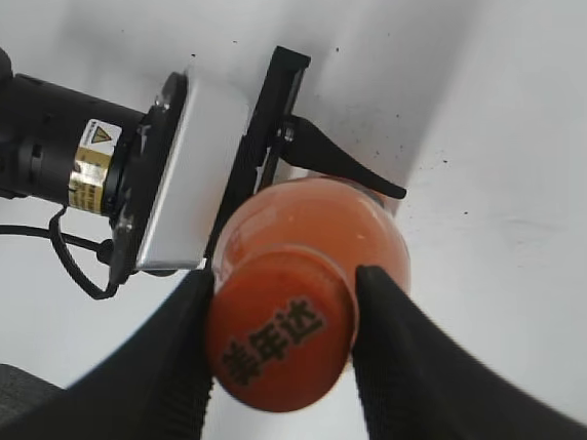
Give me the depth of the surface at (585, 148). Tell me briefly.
The surface at (585, 148) sits 11.6 inches from the camera.
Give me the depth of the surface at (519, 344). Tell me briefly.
The surface at (519, 344) sits 12.5 inches from the camera.
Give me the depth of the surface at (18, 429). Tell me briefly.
The surface at (18, 429) sits 2.5 inches from the camera.
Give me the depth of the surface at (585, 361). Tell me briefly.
The surface at (585, 361) sits 12.3 inches from the camera.
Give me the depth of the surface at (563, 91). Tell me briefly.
The surface at (563, 91) sits 11.5 inches from the camera.
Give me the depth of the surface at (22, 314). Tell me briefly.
The surface at (22, 314) sits 15.4 inches from the camera.
